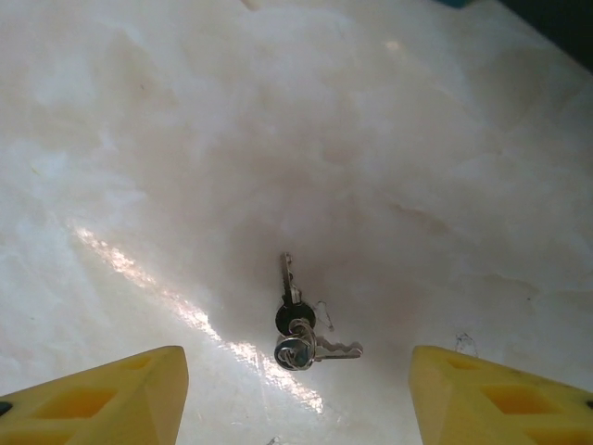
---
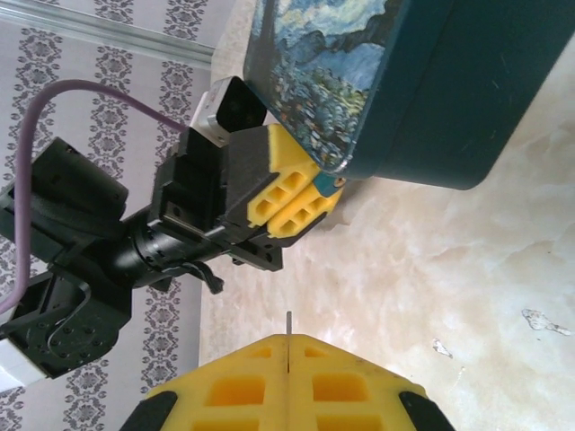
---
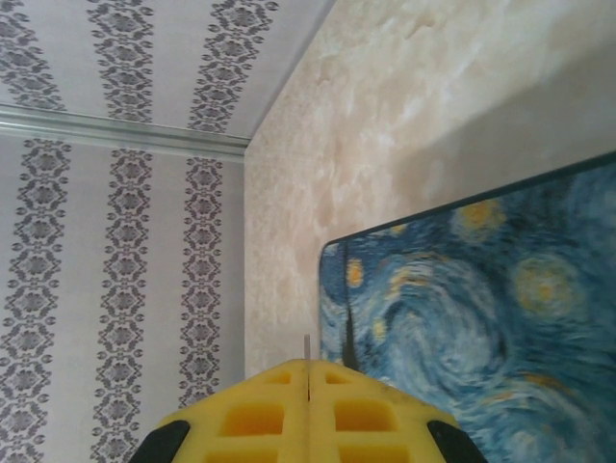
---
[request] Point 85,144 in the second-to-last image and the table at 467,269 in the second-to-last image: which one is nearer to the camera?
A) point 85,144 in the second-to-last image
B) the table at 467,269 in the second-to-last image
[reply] B
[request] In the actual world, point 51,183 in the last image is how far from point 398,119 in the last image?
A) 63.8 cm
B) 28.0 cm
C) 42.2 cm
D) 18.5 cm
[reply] A
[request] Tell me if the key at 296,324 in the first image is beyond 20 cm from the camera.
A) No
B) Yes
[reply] A
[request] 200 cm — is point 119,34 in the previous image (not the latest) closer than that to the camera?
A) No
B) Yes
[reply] B
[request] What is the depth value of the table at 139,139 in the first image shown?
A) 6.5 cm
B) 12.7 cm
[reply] B
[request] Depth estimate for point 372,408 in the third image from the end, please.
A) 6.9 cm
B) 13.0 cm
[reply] B
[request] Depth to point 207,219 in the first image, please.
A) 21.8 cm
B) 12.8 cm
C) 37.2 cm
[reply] B
